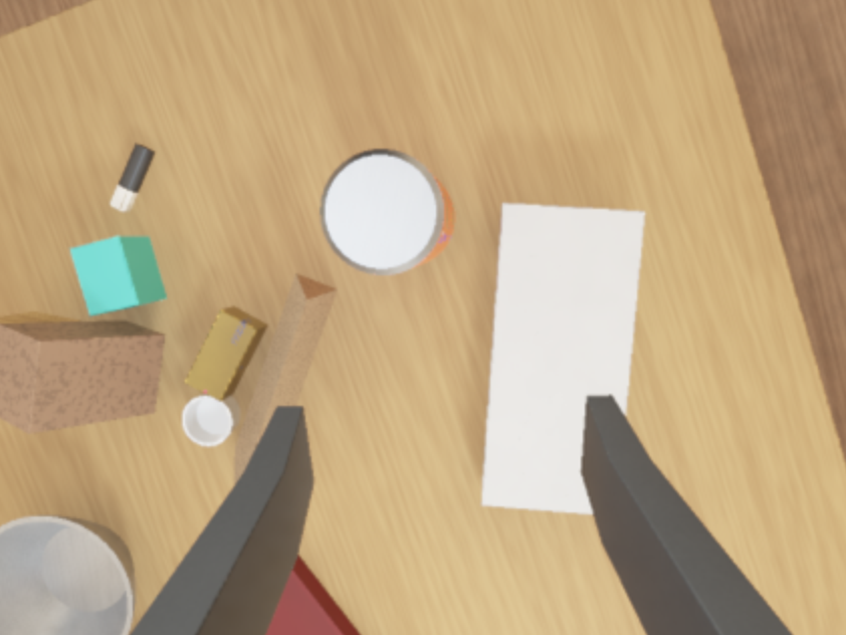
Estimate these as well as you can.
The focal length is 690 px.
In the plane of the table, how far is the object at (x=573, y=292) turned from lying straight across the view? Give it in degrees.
87
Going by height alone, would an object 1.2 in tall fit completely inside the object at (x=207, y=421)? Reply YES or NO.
NO
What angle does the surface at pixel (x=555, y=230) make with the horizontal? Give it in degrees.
0
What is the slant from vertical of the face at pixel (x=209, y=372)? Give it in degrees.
90
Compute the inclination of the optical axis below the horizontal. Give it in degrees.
81
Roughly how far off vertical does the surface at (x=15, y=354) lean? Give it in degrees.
63
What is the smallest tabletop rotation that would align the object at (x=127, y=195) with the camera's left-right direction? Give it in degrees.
64
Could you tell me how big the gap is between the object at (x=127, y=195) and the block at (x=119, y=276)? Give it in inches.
0.8
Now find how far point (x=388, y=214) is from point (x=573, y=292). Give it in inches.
5.6
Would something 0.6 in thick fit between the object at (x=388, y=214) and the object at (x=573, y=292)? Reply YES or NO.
YES
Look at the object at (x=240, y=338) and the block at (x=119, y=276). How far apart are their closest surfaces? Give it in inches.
1.8
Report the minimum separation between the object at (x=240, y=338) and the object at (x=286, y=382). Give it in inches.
0.2
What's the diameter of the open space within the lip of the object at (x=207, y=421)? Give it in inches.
1.3
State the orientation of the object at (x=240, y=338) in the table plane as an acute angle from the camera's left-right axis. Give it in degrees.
62
